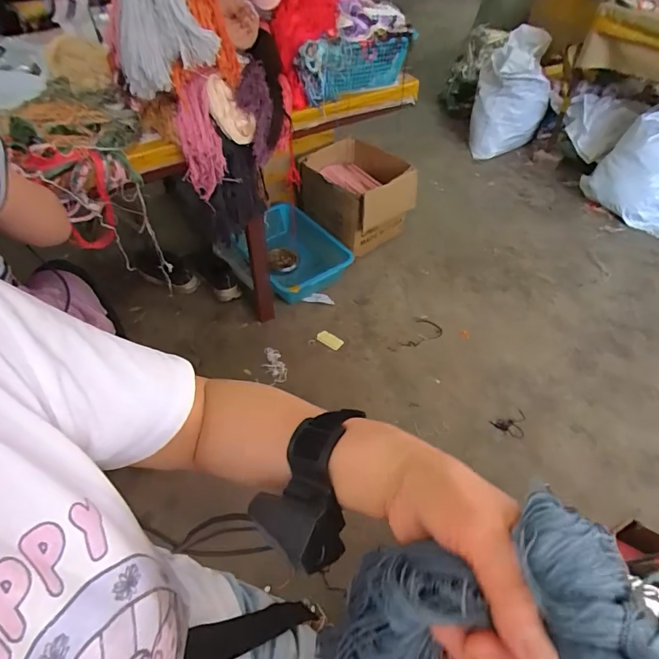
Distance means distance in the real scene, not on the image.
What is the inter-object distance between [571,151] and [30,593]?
248.7 centimetres

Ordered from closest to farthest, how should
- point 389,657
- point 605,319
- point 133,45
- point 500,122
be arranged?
point 389,657 < point 133,45 < point 605,319 < point 500,122

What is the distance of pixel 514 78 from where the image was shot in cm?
195.3

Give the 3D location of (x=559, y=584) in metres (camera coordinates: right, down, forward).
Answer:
(0.099, 0.109, 0.186)

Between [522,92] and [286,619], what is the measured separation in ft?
7.505

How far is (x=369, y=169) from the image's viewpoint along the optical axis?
1678mm

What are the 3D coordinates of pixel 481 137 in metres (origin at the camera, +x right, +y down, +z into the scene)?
(0.736, -0.930, 2.102)

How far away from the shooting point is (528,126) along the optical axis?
7.002 ft

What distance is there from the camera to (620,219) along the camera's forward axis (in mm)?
1878

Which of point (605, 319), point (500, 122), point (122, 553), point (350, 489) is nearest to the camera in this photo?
point (122, 553)

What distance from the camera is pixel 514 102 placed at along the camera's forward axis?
2040mm

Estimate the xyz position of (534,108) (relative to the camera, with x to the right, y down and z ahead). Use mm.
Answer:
(973, -1049, 2052)

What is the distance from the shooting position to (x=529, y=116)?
2.086 m

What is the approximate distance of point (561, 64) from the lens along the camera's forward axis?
207.8 cm

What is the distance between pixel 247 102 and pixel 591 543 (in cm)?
94.3

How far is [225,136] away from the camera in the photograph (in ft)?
3.024

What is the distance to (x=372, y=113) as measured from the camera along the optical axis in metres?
1.127

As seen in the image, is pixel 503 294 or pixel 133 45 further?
pixel 503 294

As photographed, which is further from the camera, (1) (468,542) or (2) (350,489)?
(2) (350,489)

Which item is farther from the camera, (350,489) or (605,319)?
(605,319)

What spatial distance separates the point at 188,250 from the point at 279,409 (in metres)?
1.440

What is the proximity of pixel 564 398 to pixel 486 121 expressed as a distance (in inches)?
57.73

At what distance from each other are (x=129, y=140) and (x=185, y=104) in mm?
140
